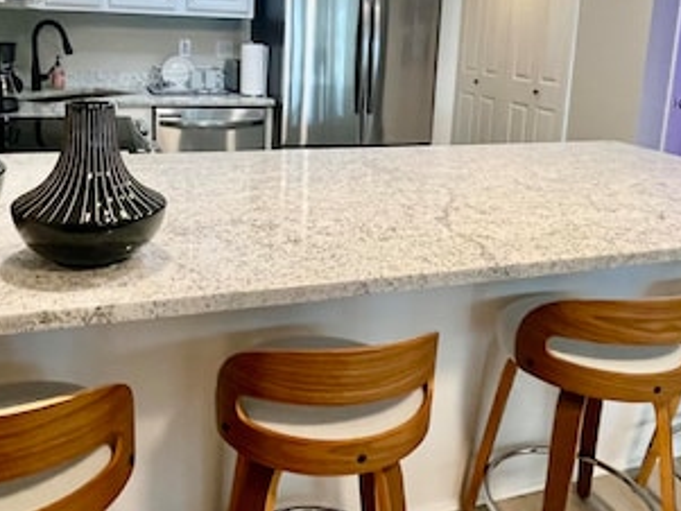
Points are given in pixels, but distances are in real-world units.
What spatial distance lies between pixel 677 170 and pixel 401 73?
2.09m

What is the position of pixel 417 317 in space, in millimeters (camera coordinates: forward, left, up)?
(1750, -198, -148)

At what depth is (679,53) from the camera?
157 inches

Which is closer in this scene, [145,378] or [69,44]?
[145,378]

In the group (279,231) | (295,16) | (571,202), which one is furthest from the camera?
(295,16)

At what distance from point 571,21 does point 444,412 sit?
361 cm

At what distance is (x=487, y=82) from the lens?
5.55 metres

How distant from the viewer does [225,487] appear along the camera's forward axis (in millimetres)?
1705

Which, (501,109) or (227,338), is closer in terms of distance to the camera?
(227,338)

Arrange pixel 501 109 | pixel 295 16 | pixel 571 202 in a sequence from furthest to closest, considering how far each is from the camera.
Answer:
pixel 501 109
pixel 295 16
pixel 571 202

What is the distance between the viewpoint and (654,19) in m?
3.87

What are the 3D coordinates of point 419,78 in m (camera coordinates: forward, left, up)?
(3.97, -0.49, 1.13)

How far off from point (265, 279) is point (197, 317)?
17.9 inches

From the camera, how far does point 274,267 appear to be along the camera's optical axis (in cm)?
116

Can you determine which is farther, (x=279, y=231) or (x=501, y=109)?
(x=501, y=109)

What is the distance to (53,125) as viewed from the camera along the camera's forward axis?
317cm

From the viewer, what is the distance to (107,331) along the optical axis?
4.76ft

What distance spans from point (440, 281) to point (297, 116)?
280 centimetres

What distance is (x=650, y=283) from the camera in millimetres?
1988

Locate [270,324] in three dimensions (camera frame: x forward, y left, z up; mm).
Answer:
(1567, 166, -149)

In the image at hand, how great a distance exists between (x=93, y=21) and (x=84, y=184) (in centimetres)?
328

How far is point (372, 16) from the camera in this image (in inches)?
146

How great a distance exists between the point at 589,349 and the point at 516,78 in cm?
405
